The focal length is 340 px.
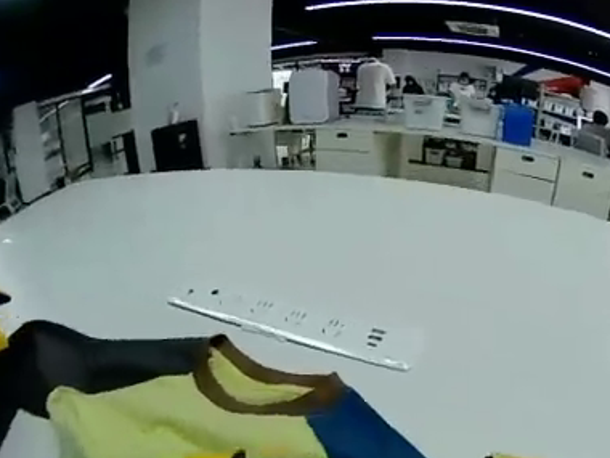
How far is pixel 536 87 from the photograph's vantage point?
14.175 feet

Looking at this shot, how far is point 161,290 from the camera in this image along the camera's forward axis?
416mm

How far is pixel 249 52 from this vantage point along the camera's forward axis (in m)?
2.82

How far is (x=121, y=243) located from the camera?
59.6 cm

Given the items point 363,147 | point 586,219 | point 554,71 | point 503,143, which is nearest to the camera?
point 586,219

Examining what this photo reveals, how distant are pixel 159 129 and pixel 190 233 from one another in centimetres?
232.0

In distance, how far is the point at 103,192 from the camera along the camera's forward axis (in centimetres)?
110.2

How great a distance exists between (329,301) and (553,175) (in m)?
1.90

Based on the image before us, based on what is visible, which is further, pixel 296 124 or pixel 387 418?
pixel 296 124

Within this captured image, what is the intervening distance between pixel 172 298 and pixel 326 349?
0.21 meters

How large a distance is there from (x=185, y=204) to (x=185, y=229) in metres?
0.16

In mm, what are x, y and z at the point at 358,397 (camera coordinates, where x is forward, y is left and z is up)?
(229, -39, -126)

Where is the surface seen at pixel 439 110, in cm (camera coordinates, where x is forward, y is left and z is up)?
(187.8, -77.9, 76.4)

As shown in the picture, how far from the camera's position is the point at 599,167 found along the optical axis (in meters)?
1.43

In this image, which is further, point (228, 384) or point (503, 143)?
point (503, 143)

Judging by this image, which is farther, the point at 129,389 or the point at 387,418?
the point at 129,389

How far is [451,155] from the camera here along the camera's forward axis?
4242mm

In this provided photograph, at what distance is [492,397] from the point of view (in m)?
0.21

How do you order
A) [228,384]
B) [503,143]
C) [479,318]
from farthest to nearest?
[503,143] > [479,318] > [228,384]

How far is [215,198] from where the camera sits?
2.534 ft

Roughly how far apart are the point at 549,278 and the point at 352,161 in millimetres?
1882

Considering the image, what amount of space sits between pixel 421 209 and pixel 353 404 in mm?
460

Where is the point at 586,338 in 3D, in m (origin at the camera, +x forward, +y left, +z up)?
(0.254, -0.299, -0.103)
